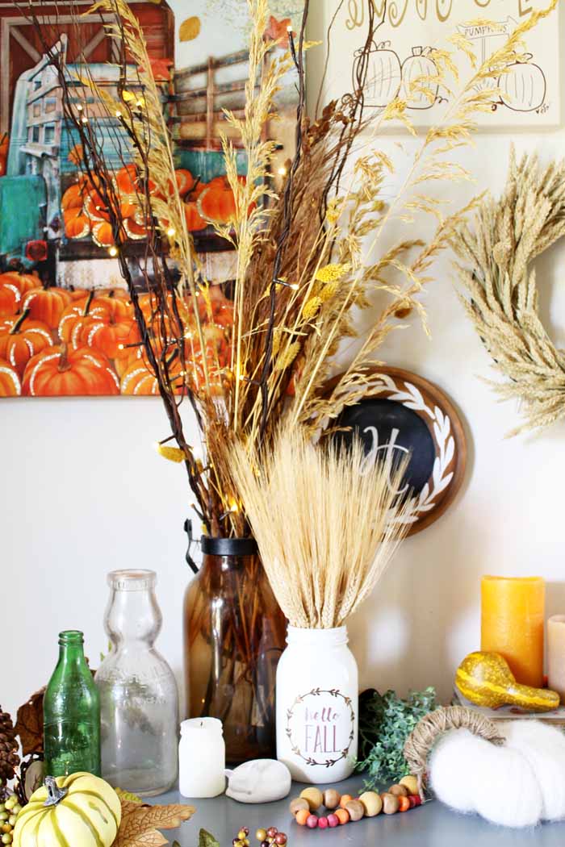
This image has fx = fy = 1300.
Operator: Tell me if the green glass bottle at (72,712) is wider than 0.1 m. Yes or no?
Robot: no
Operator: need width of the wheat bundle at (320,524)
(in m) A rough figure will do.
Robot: 0.2 m
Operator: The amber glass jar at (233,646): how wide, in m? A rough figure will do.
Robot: 0.1 m
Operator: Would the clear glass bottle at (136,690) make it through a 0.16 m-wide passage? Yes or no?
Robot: yes
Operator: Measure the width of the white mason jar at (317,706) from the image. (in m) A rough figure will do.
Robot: 0.1 m
